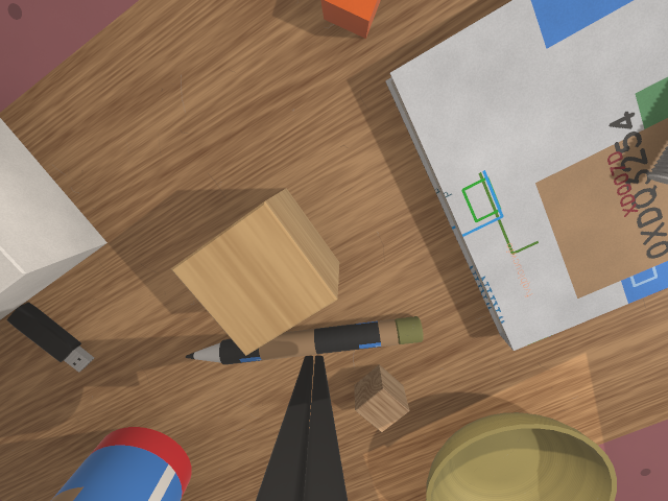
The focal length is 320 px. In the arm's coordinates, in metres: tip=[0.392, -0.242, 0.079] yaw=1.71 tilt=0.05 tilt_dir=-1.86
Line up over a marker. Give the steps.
Marker: at (319, 341)
Spot straight below the gripper: (316, 346)
Gap right in the picture ~ 0.001 m
Gap up in the picture ~ 0.003 m
Picture right, in the arm's axes = (cos(yaw), sin(yaw)) = (cos(1.71), sin(1.71)) = (-0.139, 0.990)
Picture up, in the arm's axes = (-sin(yaw), cos(yaw)) = (-0.990, -0.139)
Move = gap right * picture right + gap up * picture up = 0.001 * (-0.139, 0.990) + 0.003 * (-0.990, -0.139) = (-0.003, 0.001) m
New position = tip + move = (0.392, -0.242) + (-0.003, 0.001) = (0.389, -0.241) m
Distance to move = sqrt((-0.003)**2 + 0.001**2) = 0.003 m
Lined up to begin with (within 0.02 m)? 0.003 < 0.02, so yes
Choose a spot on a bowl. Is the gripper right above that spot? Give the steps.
Bowl: at (520, 462)
Spot straight below the gripper: (316, 346)
Gap right in the picture ~ 0.135 m
Gap up in the picture ~ -0.096 m
Picture right, in the arm's axes = (cos(yaw), sin(yaw)) = (cos(1.71), sin(1.71)) = (-0.139, 0.990)
Picture up, in the arm's axes = (-sin(yaw), cos(yaw)) = (-0.990, -0.139)
Move = gap right * picture right + gap up * picture up = 0.135 * (-0.139, 0.990) + (-0.096) * (-0.990, -0.139) = (0.076, 0.147) m
New position = tip + move = (0.392, -0.242) + (0.076, 0.147) = (0.468, -0.095) m
Distance to move = sqrt(0.076**2 + 0.147**2) = 0.165 m
Lined up (within 0.02 m)? 0.165 >= 0.02, so no
